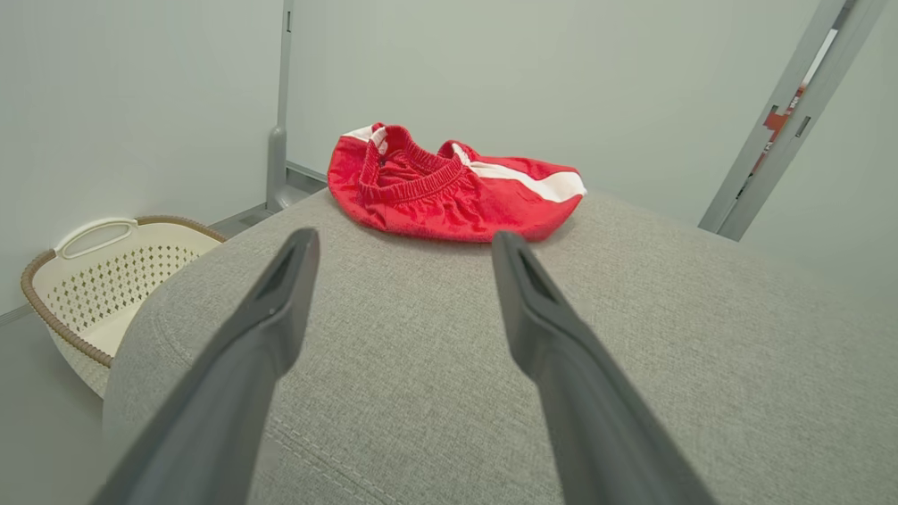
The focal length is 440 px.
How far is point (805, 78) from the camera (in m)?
0.65
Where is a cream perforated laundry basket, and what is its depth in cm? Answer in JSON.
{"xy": [88, 285], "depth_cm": 62.7}
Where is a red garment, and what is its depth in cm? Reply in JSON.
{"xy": [457, 195], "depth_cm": 39.0}
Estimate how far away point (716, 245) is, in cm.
45.9
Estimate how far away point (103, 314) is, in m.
0.66
